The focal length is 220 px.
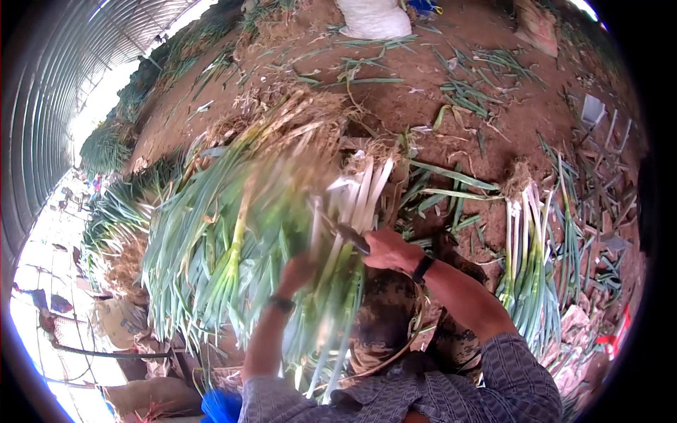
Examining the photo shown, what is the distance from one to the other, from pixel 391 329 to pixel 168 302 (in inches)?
29.50

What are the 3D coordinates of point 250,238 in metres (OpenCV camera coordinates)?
(-0.223, 0.105, 0.623)

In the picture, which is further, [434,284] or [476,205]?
[476,205]

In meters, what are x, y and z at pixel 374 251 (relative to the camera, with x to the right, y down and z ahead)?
(0.102, 0.099, 0.427)

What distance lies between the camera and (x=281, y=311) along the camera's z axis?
43.3cm

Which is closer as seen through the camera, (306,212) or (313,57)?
(306,212)

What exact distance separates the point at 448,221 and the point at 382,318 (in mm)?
588

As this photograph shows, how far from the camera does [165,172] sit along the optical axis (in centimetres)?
162.1

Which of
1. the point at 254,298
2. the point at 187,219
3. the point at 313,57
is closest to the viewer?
the point at 187,219

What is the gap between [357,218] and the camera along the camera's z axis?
0.577 meters

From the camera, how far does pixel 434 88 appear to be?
3.422 ft

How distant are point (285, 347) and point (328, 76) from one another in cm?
152.5

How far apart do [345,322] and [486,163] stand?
933mm

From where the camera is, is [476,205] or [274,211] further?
[476,205]

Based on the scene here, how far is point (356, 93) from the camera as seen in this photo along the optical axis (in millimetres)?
1188

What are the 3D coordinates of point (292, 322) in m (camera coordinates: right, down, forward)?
(-0.086, 0.322, 0.519)

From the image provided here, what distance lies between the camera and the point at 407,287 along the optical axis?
41.7 cm

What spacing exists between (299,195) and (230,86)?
6.115ft

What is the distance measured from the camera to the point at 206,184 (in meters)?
0.567

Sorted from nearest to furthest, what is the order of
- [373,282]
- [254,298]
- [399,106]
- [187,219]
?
1. [373,282]
2. [187,219]
3. [254,298]
4. [399,106]

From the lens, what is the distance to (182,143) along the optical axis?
1760mm

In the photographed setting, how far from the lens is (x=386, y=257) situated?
402 mm

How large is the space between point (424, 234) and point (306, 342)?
2.064 ft
